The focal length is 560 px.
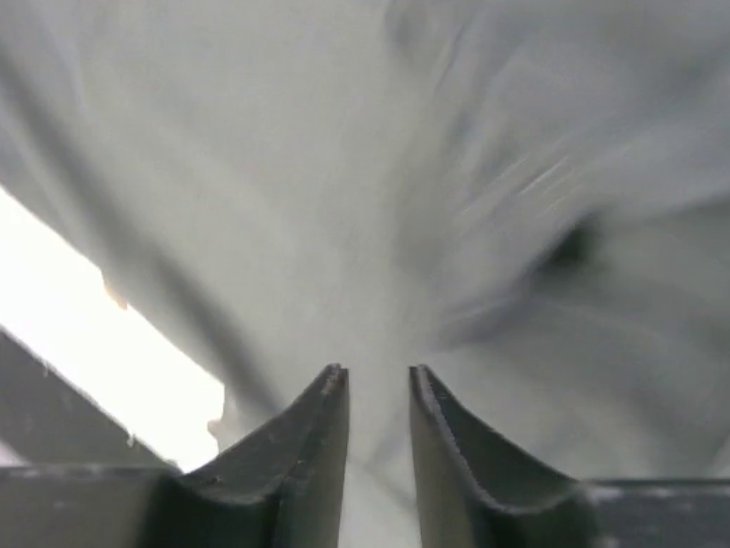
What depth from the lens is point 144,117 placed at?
8.47 inches

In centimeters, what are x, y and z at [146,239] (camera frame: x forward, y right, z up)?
(24.0, -9.3, 1.5)

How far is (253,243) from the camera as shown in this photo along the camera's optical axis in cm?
21.5

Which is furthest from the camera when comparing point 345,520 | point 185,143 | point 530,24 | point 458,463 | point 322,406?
point 345,520

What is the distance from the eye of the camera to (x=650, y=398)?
16.6cm

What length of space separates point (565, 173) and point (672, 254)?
1.44 inches

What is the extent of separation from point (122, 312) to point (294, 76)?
6.06 inches

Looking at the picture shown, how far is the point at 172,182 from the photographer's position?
221 mm

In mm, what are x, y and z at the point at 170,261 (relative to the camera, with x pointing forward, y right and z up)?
(240, -83, 5)

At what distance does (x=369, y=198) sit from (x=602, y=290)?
0.256ft

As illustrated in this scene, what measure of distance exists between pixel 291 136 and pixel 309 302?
0.06 metres

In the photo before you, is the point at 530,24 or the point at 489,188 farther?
the point at 489,188

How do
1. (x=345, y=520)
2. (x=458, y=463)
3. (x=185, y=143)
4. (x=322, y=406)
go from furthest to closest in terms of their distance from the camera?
(x=345, y=520) → (x=185, y=143) → (x=322, y=406) → (x=458, y=463)

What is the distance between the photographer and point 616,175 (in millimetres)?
147

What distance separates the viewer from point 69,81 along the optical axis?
225mm

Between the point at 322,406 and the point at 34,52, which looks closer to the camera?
the point at 322,406

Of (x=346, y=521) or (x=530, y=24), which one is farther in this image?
(x=346, y=521)

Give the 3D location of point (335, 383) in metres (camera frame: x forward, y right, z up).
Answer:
(0.125, -0.007, -0.025)

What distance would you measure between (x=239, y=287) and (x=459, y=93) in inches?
4.65

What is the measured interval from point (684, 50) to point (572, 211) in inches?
1.83

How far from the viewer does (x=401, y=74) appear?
164 mm

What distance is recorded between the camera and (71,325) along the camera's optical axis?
0.29 meters

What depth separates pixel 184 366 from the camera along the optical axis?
0.26 meters
